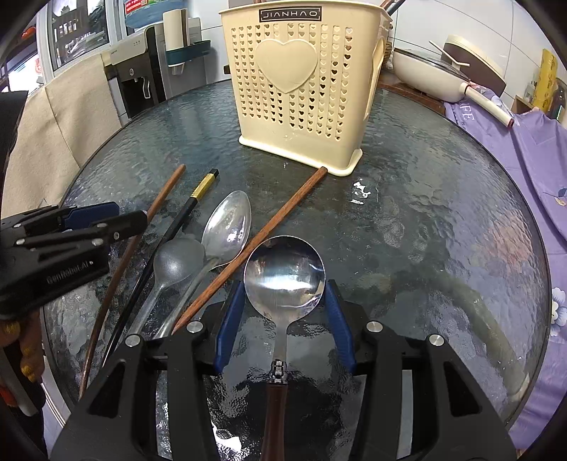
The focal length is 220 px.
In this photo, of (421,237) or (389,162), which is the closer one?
(421,237)

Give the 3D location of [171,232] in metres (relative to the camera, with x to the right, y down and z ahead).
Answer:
(-0.086, 0.003, 0.152)

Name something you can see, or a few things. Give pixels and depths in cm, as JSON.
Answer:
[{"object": "round ladle spoon", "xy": [285, 273], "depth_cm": 12.0}, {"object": "cream perforated utensil holder", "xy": [301, 89], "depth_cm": 15.3}, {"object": "white pan", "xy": [436, 71], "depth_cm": 38.0}]

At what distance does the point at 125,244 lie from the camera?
15.0cm

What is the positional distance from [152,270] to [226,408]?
0.104 meters

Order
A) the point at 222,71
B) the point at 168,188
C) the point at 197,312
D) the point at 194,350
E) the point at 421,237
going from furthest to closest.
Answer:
the point at 222,71 → the point at 168,188 → the point at 421,237 → the point at 197,312 → the point at 194,350

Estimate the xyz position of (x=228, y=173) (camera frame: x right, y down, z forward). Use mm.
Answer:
(-53, -54, 203)

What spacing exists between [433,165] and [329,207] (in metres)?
0.176

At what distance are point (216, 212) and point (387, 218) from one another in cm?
13.5

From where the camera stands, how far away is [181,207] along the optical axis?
0.577ft

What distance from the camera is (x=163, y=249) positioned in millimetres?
139

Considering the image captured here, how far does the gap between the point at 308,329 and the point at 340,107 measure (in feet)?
0.526

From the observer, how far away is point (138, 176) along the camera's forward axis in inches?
8.25

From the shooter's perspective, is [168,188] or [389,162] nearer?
[168,188]

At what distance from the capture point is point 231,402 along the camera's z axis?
3.43 inches

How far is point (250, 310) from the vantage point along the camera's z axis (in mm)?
121

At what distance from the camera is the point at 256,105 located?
0.188 m

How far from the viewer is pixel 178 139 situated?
0.844 feet
